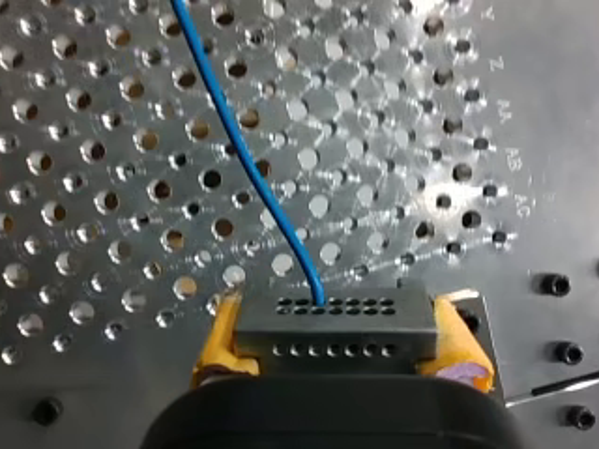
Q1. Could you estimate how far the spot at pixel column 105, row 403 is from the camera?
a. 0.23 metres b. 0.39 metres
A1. a.

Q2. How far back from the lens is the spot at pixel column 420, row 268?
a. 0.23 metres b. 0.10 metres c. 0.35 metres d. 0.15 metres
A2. a.

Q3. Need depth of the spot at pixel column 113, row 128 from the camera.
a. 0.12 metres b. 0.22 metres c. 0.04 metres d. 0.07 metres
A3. b.

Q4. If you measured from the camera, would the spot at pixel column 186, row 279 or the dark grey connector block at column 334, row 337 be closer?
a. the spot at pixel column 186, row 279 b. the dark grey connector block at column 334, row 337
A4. b.

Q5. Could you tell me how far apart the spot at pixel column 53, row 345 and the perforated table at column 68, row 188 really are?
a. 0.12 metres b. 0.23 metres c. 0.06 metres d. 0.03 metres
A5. c.

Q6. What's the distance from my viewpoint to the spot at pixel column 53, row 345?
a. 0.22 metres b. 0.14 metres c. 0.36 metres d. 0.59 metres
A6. a.

